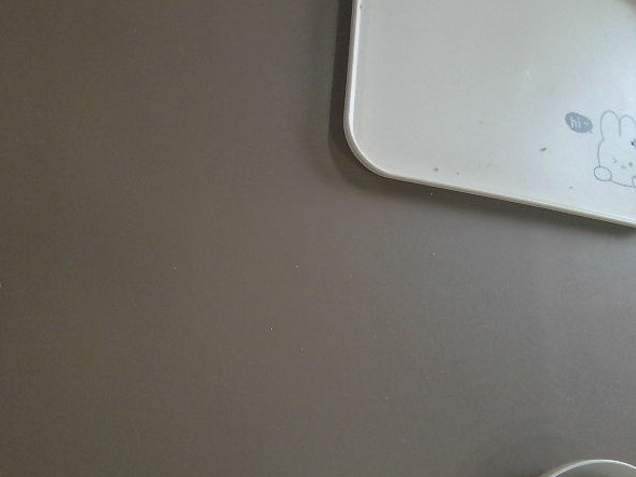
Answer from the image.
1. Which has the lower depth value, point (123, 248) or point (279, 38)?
Pretty sure it's point (123, 248).
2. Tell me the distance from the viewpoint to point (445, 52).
The camera is 14.3 inches from point (445, 52).
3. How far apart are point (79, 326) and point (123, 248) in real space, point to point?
Estimated: 1.8 inches.
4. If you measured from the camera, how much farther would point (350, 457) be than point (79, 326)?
Roughly 1.6 inches.
